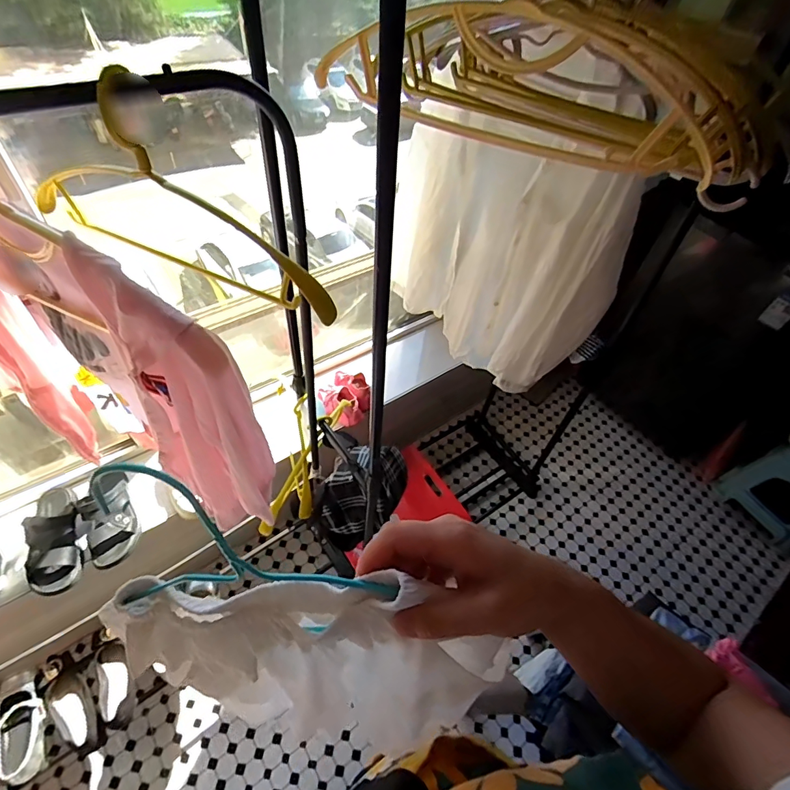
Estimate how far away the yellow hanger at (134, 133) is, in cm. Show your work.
Opposite edges: (35, 193), (337, 314)
Actual span ≈ 31.4 cm
Apparent span = √((337 - 35)² + (314 - 193)²) = 325 px
Focal length ≈ 430 px
Distance from the camera = focal length · actual span / apparent span = 430 · 31.4 / 325 = 41.5 cm
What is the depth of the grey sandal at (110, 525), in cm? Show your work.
Opposite edges: (98, 479), (120, 563)
Actual span ≈ 21.9 cm
Apparent span = √((120 - 98)² + (563 - 479)²) = 87 px
Distance from the camera = focal length · actual span / apparent span = 430 · 21.9 / 87 = 108.2 cm
